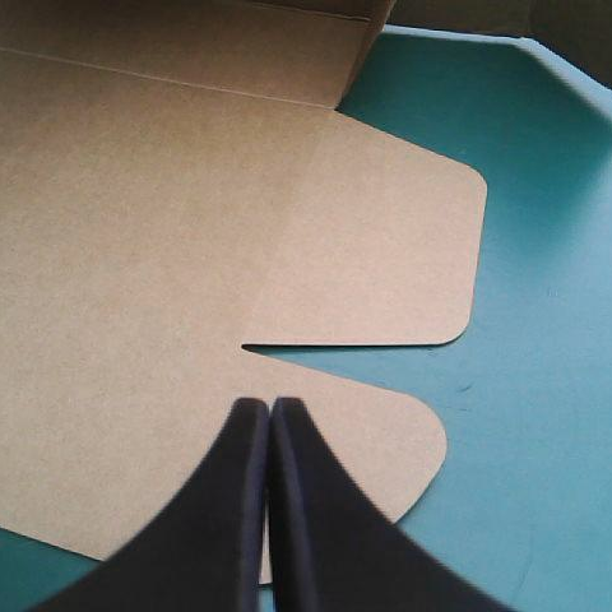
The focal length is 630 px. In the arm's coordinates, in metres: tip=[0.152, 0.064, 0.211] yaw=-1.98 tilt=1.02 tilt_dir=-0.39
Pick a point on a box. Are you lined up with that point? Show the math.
Box: pixel (110, 230)
Going straight down, the gripper lands at: (267, 589)
Offset right in the image: about -0.082 m
Offset up in the image: about 0.164 m
Image right, in the arm's axes = (cos(yaw), sin(yaw)) = (cos(-1.98), sin(-1.98)) = (-0.398, -0.917)
Image up, in the arm's axes = (-sin(yaw), cos(yaw)) = (0.917, -0.398)
Move = offset right * image right + offset up * image up = -0.082 * (-0.398, -0.917) + 0.164 * (0.917, -0.398) = (0.183, 0.010) m
Goal = tip + move = (0.152, 0.064) + (0.183, 0.010) = (0.335, 0.074) m
Distance to move = sqrt(0.183^2 + 0.010^2) = 0.183 m
Lined up (within 0.02 m)? 0.183 >= 0.02, so no
